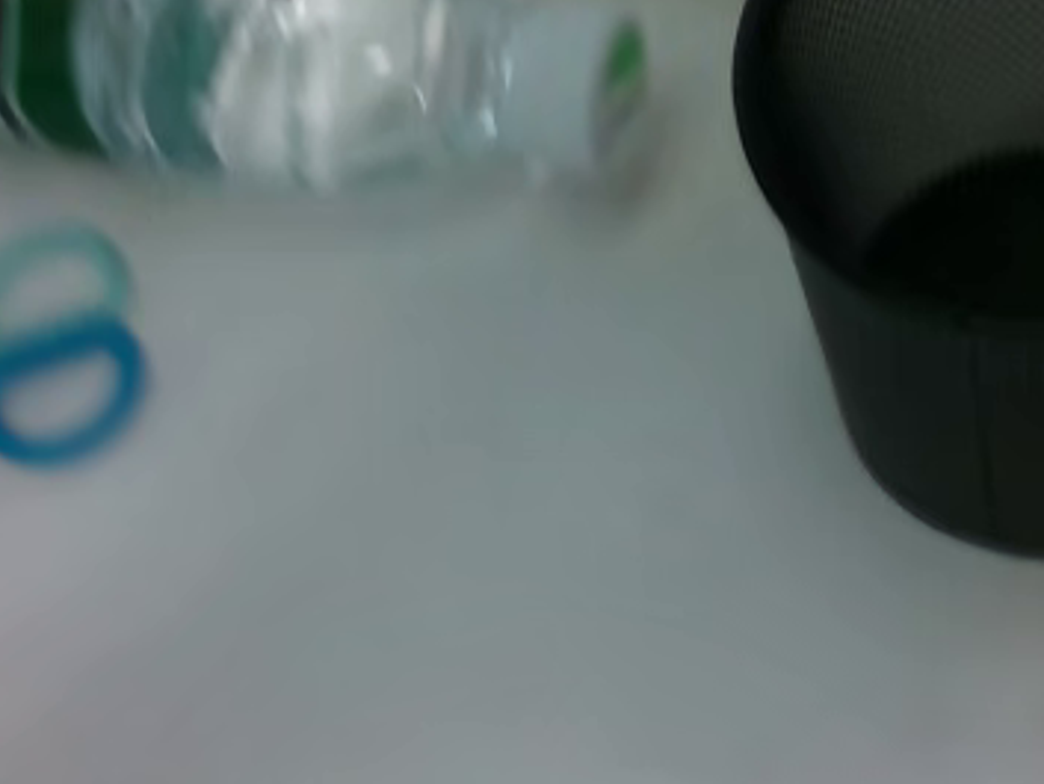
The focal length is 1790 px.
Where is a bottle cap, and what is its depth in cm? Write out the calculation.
Position in the image: (572, 105)
Edge pixels: (563, 169), (586, 5)
Span in pixels = √((586 − 563)² + (169 − 5)²) = 166 px
Real span ≈ 3.0 cm
Distance from the camera = focal length × real span ÷ span in pixels = 1790 × 3.0 ÷ 166 = 32.3 cm
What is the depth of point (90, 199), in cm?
37.7
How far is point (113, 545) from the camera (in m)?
0.34
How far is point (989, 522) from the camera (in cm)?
29.9
